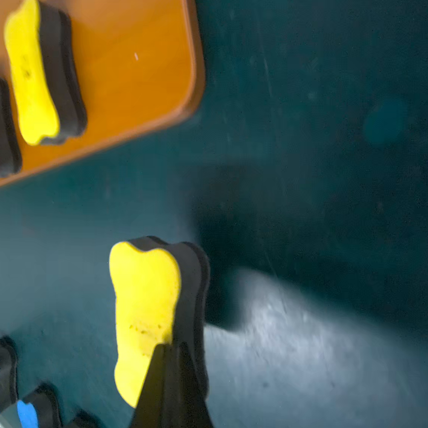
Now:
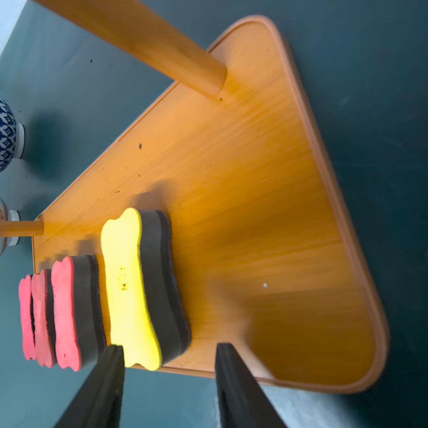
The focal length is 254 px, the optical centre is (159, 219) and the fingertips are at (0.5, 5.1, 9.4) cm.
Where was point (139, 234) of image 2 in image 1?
[37, 20]
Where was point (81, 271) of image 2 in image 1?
out of view
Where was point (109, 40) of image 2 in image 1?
out of view
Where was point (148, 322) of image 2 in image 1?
[48, 97]
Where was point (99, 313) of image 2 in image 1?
[11, 123]
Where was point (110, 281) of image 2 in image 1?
[15, 73]
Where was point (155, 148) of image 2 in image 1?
out of view
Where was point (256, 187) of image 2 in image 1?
out of view
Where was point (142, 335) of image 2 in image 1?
[45, 111]
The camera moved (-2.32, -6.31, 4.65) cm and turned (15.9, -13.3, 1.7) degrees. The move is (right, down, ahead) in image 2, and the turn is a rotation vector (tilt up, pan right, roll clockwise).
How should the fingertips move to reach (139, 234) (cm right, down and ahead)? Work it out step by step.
Same point in image 1: (37, 20)
Lens distortion: small, but non-square pixels can throw off triangulation
Estimated depth ~ 12.3 cm
Right of the camera = (x - centre x) * depth / focal length = (139 - 159) * 12.3 / 254 = -1.0 cm
Down from the camera = (y - centre y) * depth / focal length = (234 - 219) * 12.3 / 254 = 0.7 cm
From the fingertips = (right, down, depth) - fingertips = (-1.0, 0.7, 12.3) - (0.5, 5.1, 9.4) = (-1.5, -4.4, 2.9) cm
Between the fingers? no
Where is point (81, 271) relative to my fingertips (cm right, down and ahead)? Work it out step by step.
Same point in image 1: out of view, so can't triangulate
Estimated depth ~ 17.5 cm
Right of the camera ~ -5.4 cm
Down from the camera ~ 3.4 cm
From the fingertips = (right, down, depth) - fingertips = (-5.4, 3.4, 17.5) - (0.5, 5.1, 9.4) = (-5.9, -1.7, 8.1) cm
Between the fingers? no
